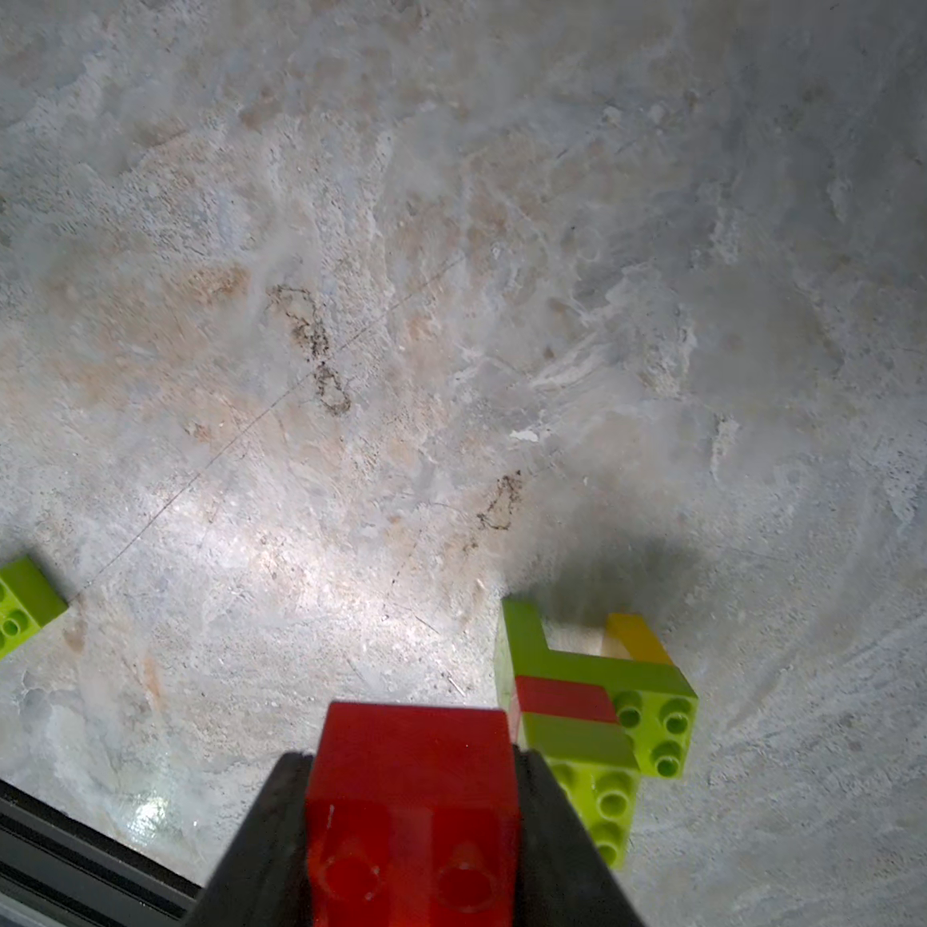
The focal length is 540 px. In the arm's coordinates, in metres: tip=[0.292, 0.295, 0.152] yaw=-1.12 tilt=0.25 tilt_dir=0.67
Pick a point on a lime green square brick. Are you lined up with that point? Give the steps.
Lime green square brick: pixel (5, 610)
Where the gripper would land: (405, 781)
Offset right in the image ≈ -0.191 m
Offset up in the image ≈ -0.042 m (measured parallel to the ground, though from here the point appears above the landing spot)
Image right, in the arm's axes = (cos(yaw), sin(yaw)) = (cos(-1.12), sin(-1.12)) = (0.436, -0.900)
Image up, in the arm's axes = (-sin(yaw), cos(yaw)) = (0.900, 0.436)
Move = offset right * image right + offset up * image up = -0.191 * (0.436, -0.900) + (-0.042) * (0.900, 0.436) = (-0.121, 0.154) m
Goal = tip + move = (0.292, 0.295) + (-0.121, 0.154) = (0.171, 0.449) m
Length of the move = sqrt((-0.121)^2 + 0.154^2) = 0.196 m
Lined up (within 0.02 m)? 0.196 >= 0.02, so no
